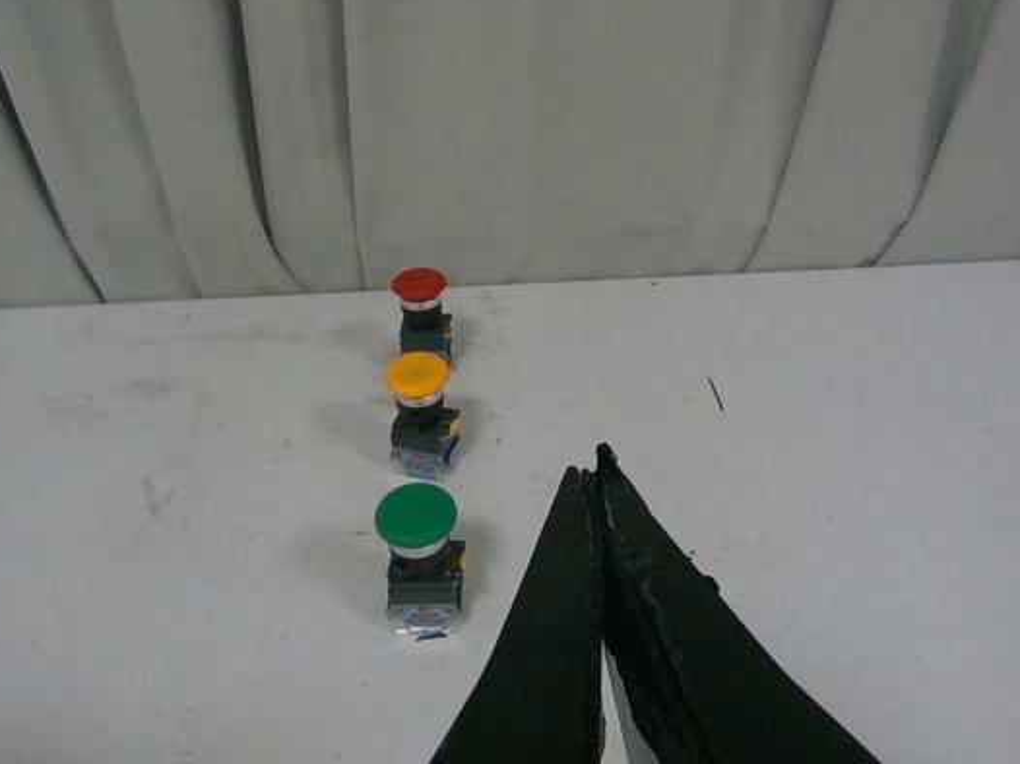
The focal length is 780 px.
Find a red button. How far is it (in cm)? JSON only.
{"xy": [421, 284], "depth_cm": 53.6}
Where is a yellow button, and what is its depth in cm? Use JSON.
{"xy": [415, 375], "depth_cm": 44.8}
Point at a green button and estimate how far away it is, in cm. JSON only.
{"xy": [415, 516], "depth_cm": 35.2}
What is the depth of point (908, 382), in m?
0.55
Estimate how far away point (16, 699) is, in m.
0.36
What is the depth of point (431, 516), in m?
0.35
